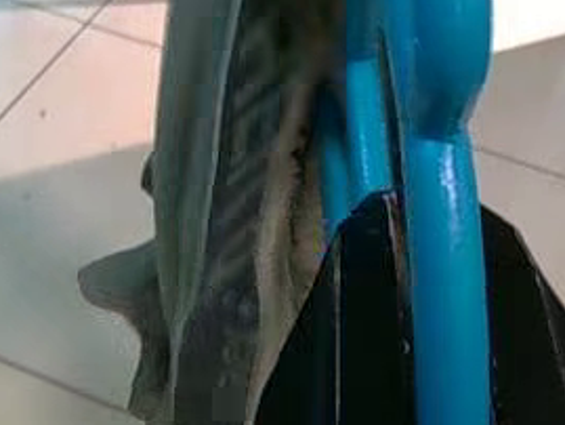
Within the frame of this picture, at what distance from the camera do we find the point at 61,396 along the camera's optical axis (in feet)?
3.05

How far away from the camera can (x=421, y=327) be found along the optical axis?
6.9 cm

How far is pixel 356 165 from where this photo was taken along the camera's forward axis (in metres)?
0.13

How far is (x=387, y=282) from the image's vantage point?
3.18 inches

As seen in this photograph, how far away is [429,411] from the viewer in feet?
0.23

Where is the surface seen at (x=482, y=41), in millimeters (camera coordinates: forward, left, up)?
(63, -15, 13)

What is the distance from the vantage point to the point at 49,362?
96.4 cm

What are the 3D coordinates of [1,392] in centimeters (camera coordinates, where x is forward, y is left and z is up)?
(93.5, 29.1, -18.3)

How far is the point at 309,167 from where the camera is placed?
0.15 meters

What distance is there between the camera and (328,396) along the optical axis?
7.3cm

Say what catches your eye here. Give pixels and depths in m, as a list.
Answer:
- blue bar [442, 36]: 0.062 m
